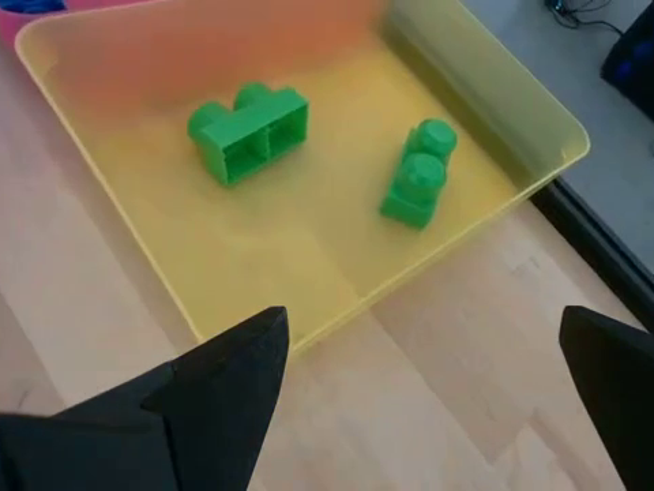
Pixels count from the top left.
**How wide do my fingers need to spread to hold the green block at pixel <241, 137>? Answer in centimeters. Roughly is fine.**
4 cm

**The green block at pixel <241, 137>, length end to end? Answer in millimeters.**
67 mm

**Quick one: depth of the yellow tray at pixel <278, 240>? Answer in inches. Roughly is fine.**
10 in

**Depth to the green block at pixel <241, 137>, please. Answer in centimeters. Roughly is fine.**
23 cm

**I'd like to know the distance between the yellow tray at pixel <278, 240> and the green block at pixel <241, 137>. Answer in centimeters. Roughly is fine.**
6 cm

